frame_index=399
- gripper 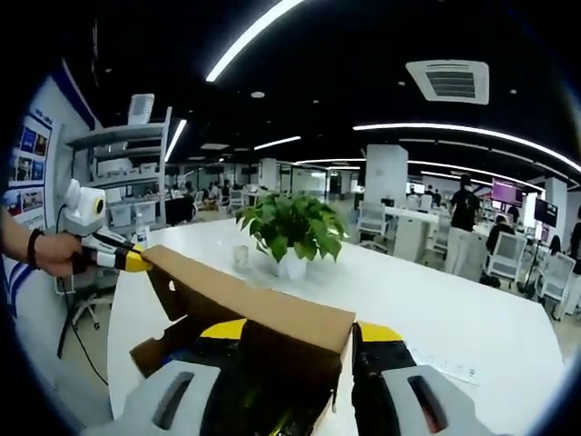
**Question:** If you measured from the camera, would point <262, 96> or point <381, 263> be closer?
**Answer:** point <381, 263>

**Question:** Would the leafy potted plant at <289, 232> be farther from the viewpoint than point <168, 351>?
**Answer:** yes

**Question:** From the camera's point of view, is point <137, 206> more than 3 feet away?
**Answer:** yes

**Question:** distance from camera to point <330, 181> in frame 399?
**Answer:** 18.0 feet

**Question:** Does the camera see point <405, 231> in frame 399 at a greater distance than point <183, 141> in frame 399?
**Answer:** no

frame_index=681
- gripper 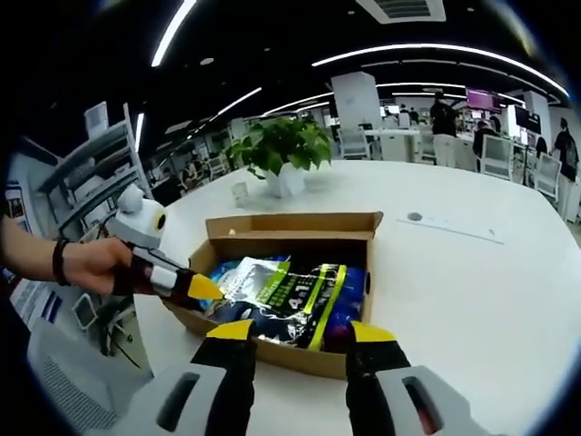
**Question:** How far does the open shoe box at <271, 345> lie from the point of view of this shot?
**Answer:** 0.5 feet

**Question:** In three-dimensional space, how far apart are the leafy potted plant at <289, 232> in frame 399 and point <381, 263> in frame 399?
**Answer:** 1.7 feet

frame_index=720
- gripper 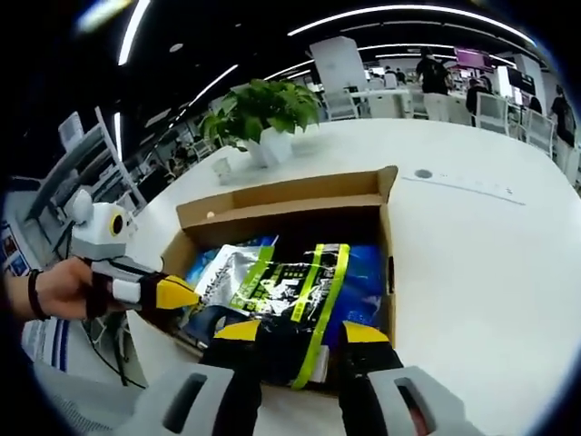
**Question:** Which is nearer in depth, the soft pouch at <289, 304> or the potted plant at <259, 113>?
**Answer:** the soft pouch

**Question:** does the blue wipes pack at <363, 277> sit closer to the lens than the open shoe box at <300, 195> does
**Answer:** yes

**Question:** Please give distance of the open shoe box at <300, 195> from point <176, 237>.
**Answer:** 0.7 feet

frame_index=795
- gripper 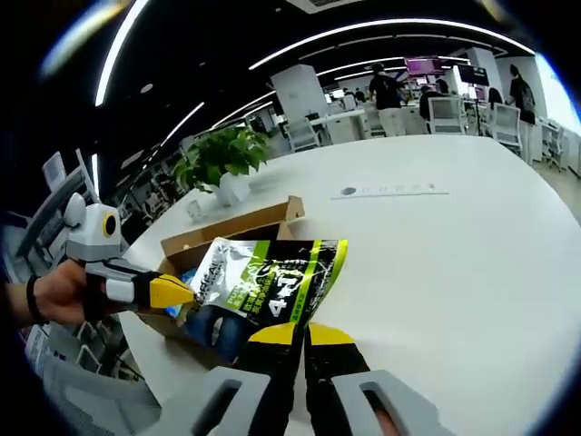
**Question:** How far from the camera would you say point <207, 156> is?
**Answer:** 1.8 feet

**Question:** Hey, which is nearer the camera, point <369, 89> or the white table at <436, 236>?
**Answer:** the white table at <436, 236>

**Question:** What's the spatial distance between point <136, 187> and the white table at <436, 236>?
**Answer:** 21.7 feet

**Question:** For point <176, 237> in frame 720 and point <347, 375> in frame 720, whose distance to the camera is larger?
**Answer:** point <176, 237> in frame 720

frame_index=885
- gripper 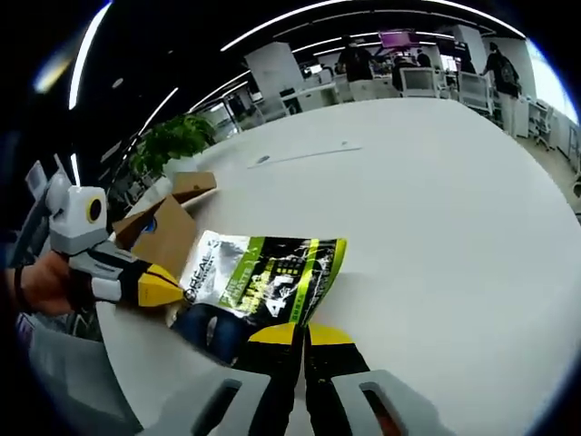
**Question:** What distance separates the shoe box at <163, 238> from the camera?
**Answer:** 0.8 feet

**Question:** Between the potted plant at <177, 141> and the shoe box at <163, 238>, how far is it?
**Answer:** 1.8 feet

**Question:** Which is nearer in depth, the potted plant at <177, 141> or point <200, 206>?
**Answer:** point <200, 206>

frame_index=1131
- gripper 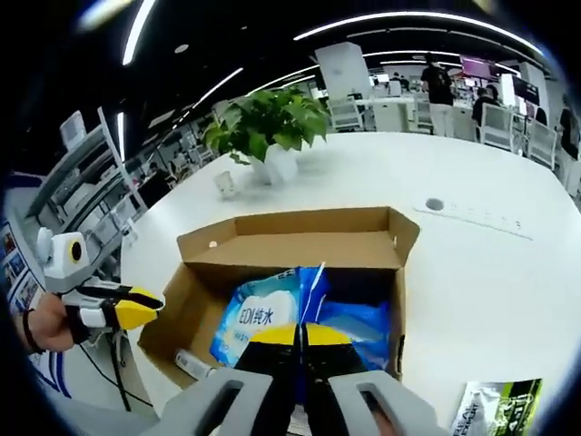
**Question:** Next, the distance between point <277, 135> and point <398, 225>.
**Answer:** 1.2 feet

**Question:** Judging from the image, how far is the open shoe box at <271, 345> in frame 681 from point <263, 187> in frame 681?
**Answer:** 2.7 feet

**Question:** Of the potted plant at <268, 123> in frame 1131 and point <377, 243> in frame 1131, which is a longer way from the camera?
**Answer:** the potted plant at <268, 123> in frame 1131

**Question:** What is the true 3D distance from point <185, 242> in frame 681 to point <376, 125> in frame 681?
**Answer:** 18.0 feet

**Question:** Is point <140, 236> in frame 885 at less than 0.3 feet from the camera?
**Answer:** no

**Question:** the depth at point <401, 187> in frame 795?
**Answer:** 1.3 feet

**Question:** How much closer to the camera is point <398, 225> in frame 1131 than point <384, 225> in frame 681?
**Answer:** 0.7 feet

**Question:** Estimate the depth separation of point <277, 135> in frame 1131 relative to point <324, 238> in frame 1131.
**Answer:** 0.5 feet

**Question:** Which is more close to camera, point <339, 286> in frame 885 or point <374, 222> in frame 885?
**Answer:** point <339, 286> in frame 885

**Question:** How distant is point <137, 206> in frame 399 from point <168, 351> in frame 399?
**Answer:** 6.5 feet

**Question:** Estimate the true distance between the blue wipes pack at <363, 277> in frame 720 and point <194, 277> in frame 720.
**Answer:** 0.8 feet

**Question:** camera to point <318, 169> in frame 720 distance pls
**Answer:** 1.6 feet

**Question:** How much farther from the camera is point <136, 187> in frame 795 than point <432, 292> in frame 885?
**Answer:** 13.2 feet

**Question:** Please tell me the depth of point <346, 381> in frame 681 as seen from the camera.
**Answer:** 0.5 feet

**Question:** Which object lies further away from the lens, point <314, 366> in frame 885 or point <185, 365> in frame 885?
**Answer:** point <185, 365> in frame 885

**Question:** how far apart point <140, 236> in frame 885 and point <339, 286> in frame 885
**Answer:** 0.8 feet

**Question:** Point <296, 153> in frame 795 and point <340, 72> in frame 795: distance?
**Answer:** 18.9 feet

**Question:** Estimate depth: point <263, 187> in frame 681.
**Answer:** 3.0 feet

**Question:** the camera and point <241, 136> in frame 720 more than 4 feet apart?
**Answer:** no

